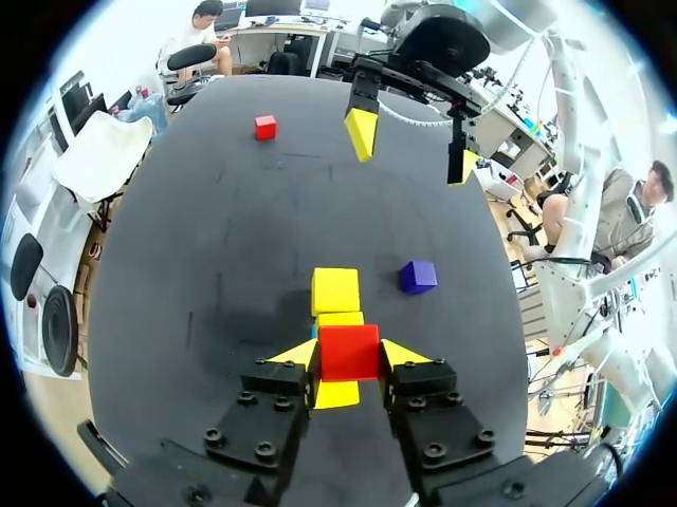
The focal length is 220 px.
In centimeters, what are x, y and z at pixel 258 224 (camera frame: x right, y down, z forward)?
(-10.9, -4.1, 25.3)

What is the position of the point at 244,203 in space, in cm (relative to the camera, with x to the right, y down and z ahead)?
(-13.4, -7.1, 25.9)

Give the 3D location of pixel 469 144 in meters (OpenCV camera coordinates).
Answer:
(0.113, -0.107, 0.167)

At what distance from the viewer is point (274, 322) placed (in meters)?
0.214

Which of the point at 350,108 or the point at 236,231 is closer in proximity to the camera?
the point at 350,108

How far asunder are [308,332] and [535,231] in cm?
221.4

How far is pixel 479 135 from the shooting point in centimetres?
144.8

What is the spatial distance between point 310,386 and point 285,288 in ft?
0.530

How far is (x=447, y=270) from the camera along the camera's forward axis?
11.75 inches

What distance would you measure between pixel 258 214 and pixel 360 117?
0.571 feet

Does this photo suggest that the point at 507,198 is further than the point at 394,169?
Yes

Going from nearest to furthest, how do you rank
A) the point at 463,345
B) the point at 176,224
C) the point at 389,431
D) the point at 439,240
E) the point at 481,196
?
the point at 389,431 < the point at 176,224 < the point at 463,345 < the point at 439,240 < the point at 481,196

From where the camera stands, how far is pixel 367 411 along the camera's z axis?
0.197m

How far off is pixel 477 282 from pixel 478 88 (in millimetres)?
2011

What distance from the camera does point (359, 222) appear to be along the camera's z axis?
0.956ft

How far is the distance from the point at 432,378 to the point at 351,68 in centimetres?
22.4

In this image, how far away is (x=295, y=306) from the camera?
8.92 inches

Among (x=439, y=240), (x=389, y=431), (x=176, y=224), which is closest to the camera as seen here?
(x=389, y=431)

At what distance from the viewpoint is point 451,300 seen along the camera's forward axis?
0.280m

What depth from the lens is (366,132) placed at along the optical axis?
147mm

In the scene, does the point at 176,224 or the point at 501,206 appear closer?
the point at 176,224

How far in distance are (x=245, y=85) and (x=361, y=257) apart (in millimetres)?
529

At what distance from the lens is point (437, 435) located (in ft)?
0.145
